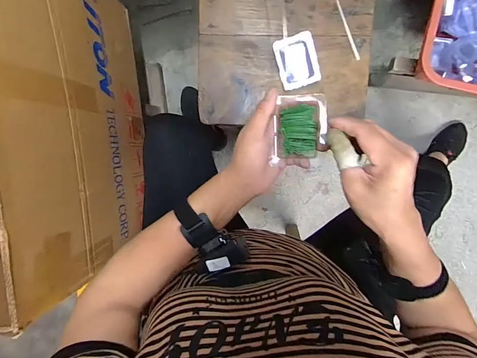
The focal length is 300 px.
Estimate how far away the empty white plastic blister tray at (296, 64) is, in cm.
53.8
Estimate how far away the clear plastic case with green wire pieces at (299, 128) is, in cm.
35.9
